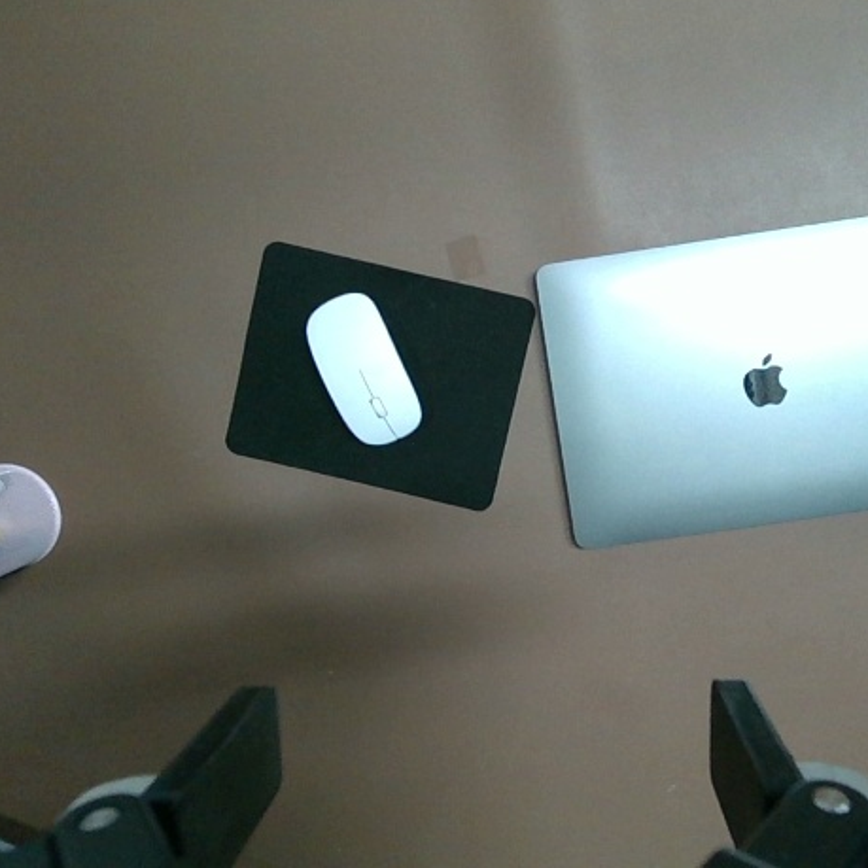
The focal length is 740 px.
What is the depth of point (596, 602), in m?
0.55
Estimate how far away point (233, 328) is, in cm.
54.4
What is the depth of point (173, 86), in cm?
53.0
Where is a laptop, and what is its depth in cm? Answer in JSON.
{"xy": [747, 381], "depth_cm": 53.0}
